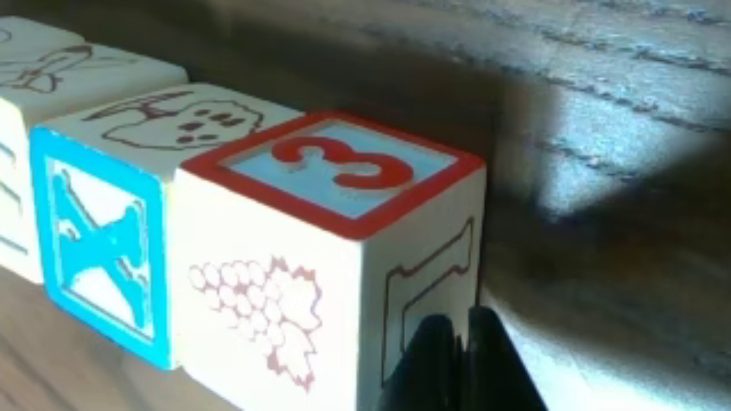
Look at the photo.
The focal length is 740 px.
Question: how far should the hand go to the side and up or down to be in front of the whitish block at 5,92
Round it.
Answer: left 7 cm, up 3 cm

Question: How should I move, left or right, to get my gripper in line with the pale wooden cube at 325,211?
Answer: left

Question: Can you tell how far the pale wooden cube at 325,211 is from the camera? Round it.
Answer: 8 cm

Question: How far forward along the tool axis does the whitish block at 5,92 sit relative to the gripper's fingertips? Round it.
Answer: 3 cm

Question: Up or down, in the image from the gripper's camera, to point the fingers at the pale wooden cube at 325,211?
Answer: up

